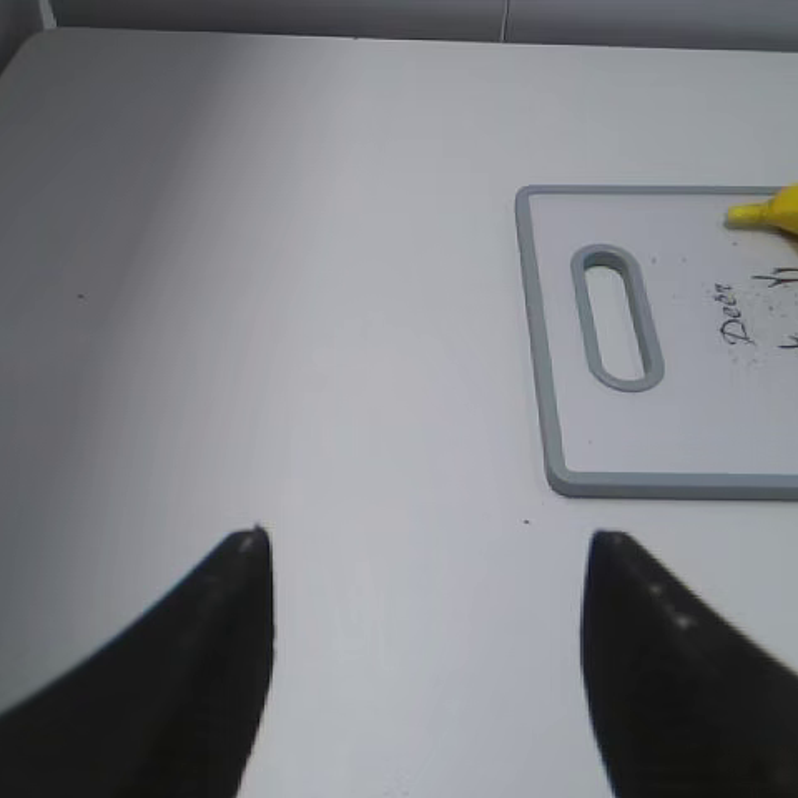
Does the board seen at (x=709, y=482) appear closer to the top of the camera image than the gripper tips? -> yes
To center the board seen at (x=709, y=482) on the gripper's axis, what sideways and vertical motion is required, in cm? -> right 14, down 11
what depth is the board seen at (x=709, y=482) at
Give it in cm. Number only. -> 39
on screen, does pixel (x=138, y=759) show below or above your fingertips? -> below
